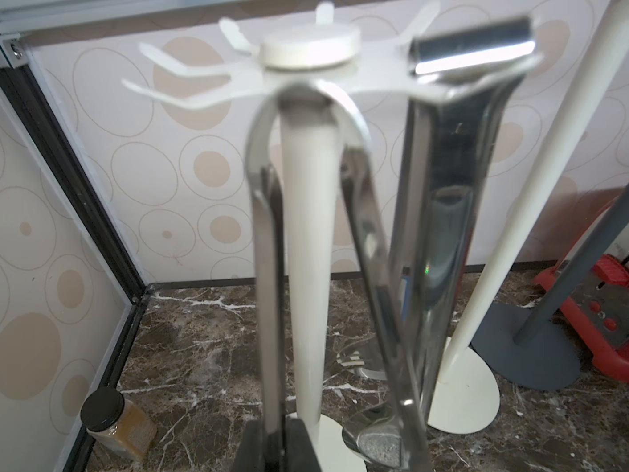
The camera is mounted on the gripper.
In the pointing direction, the distance still to close between the jaws and the spice jar at x=118, y=426 is 16.1 centimeters.
To center on the spice jar at x=118, y=426, the arm must translate left.
